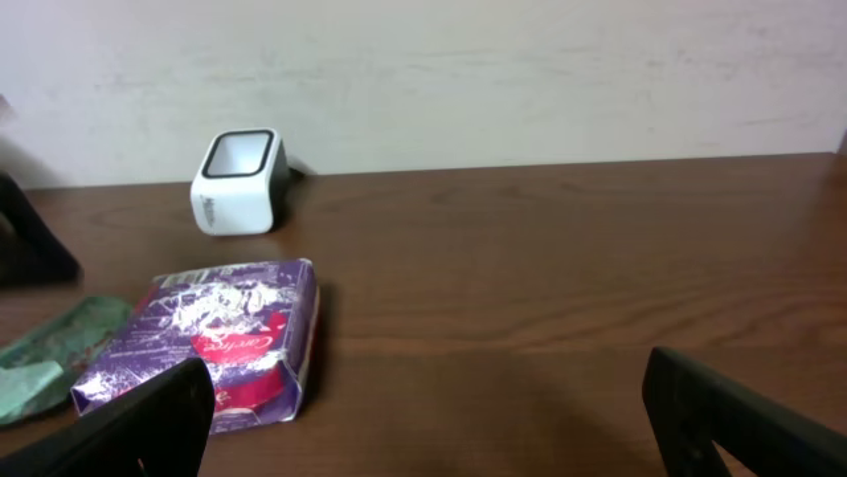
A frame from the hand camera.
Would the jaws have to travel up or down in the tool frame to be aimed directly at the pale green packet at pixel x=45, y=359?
down
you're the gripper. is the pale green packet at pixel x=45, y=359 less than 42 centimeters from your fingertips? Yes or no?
yes
